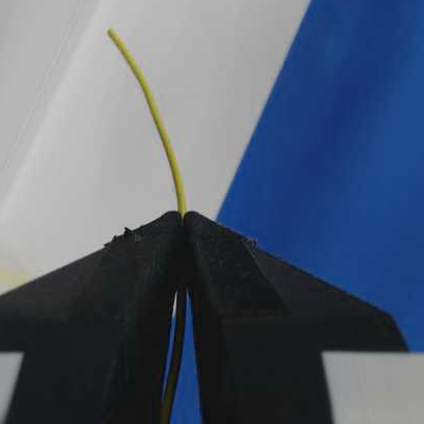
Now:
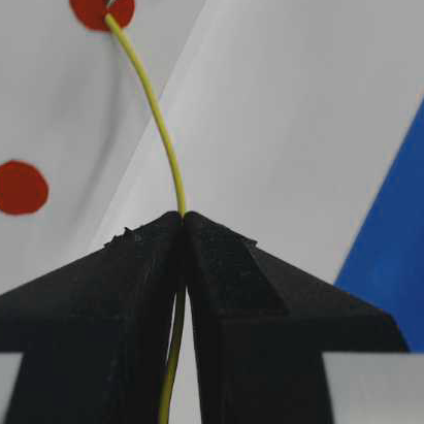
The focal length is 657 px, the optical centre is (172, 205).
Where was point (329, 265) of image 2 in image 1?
[285, 30]
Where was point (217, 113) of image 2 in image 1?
out of view
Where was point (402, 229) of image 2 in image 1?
[343, 16]
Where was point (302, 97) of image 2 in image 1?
out of view
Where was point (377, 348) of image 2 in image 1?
on the gripper
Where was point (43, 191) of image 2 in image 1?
out of view
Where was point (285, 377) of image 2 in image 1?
on the gripper
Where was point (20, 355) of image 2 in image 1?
on the gripper
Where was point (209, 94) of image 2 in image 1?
out of view
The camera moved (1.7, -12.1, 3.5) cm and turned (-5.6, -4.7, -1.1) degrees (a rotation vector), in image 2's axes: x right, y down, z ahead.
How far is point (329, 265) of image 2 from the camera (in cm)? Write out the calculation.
Match in image 1: (285, 30)
Lens distortion: small
With the camera's turn undone = (285, 30) rotated by (5.6, 4.7, 1.1) degrees = (350, -42)
Shift in y = -42 − 265 = -307 px
Pixels from centre = -42 − 205 = -247 px
Depth = (focal length × move down − pixels from centre × move ahead) ÷ shift = (657 × (-12.1) − (-247) × 3.5) ÷ (-307) = (-7949.7 − (-864.5)) ÷ (-307) = -7085.2 ÷ (-307) = 23.1 cm
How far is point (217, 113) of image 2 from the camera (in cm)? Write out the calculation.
Match in image 1: out of view, so can't triangulate
Estimated depth ≈ 21.5 cm
